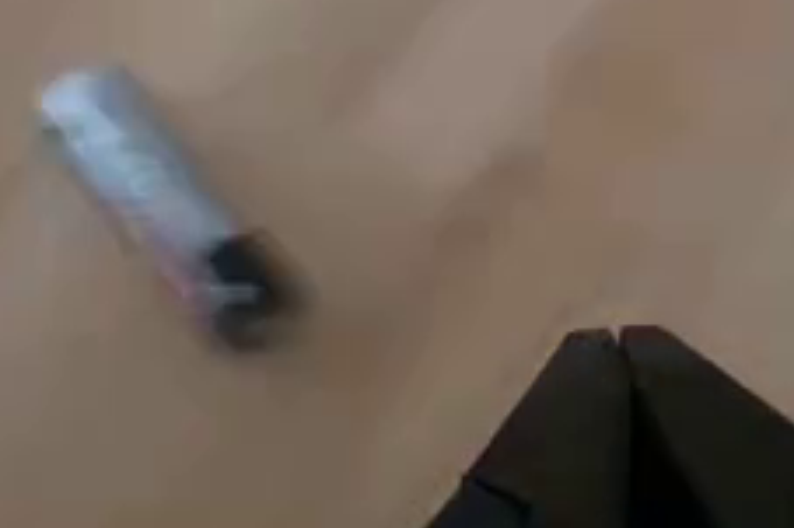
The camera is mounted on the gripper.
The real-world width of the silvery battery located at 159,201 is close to 0.6in.
